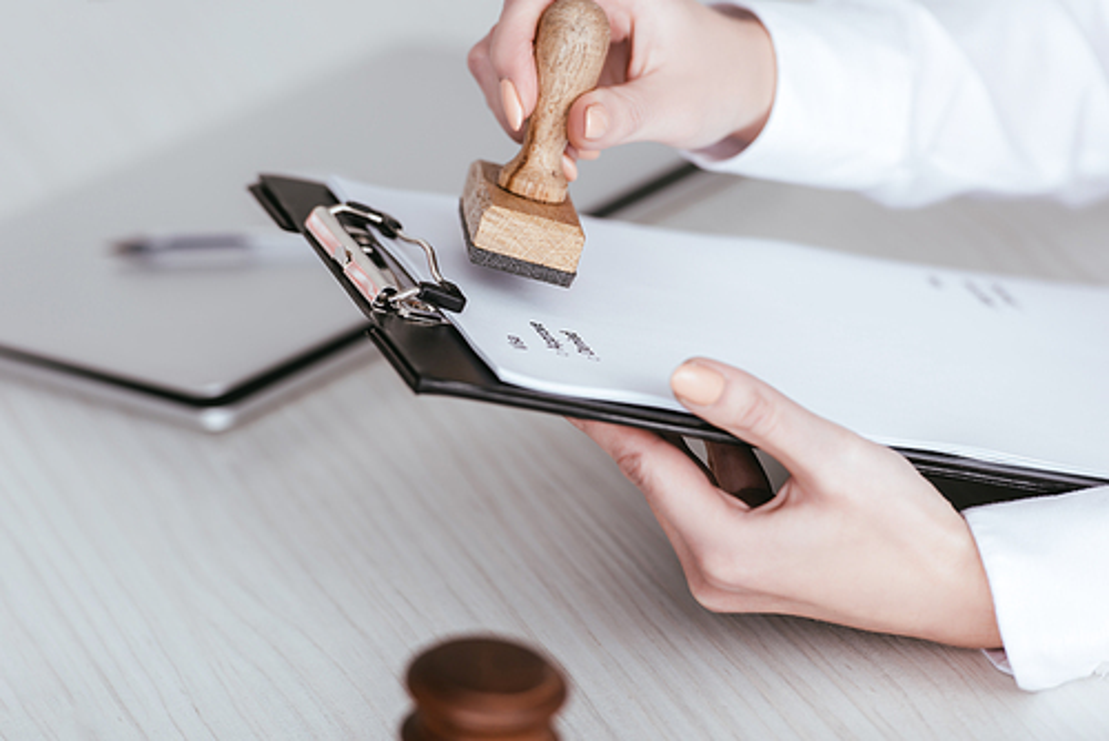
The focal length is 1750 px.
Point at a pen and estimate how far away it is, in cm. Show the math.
Location: (214, 249)
Edge pixels: (112, 249), (309, 249)
Apparent span = 309 - 112 = 197 px
Physical span ≈ 9.4 cm
Depth = focal length × physical span / apparent span = 1750 × 9.4 / 197 = 83.5 cm
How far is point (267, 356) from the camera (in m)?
0.763
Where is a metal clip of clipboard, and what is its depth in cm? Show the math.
Location: (380, 262)
Edge pixels: (313, 209), (458, 311)
Apparent span = √((458 - 313)² + (311 - 209)²) = 177 px
Physical span ≈ 6.1 cm
Depth = focal length × physical span / apparent span = 1750 × 6.1 / 177 = 60.3 cm
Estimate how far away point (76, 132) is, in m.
1.036
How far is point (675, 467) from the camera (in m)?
0.598
